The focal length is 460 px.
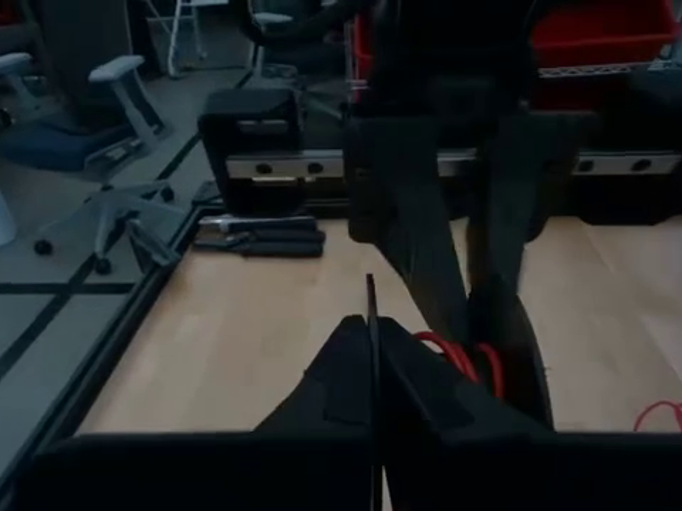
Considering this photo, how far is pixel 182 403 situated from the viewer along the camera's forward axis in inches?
14.65

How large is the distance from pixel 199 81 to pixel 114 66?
9.065 feet

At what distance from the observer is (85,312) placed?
1.66 m

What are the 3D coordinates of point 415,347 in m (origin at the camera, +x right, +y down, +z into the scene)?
(0.014, 0.017, 0.086)

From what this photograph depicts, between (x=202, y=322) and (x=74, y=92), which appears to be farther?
(x=74, y=92)

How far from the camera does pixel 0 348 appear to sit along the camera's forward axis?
153.9 centimetres

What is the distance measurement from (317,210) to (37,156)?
1.62m

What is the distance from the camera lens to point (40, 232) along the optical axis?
207.3 centimetres

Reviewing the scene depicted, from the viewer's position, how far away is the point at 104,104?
181.9cm

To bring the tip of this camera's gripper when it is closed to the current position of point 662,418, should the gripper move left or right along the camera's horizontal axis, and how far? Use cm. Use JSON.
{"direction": "right", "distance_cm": 22.7}

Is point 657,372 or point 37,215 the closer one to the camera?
point 657,372

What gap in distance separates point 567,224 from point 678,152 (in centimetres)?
41.1

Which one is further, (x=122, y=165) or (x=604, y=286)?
(x=122, y=165)

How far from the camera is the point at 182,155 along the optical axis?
2.83m

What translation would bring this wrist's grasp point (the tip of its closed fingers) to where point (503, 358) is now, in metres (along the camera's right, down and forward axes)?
(0.037, 0.008, 0.017)

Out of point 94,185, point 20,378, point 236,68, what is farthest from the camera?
point 236,68

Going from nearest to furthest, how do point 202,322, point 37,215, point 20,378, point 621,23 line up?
point 202,322 → point 20,378 → point 621,23 → point 37,215

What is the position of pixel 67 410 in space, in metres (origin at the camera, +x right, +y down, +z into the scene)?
(-0.214, 0.122, 0.351)

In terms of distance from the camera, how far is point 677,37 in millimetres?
1586

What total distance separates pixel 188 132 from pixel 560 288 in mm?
3103

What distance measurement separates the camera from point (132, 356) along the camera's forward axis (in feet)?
1.38

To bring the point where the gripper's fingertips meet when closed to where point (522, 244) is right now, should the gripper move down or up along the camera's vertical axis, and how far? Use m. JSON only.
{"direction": "up", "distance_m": 0.023}

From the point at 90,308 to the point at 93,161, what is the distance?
560 mm

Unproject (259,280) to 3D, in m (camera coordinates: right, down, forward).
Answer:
(-0.090, 0.027, 0.504)

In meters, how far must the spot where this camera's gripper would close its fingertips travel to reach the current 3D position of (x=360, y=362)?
0.03

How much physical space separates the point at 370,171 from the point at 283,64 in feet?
9.61

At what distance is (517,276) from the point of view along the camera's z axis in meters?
0.14
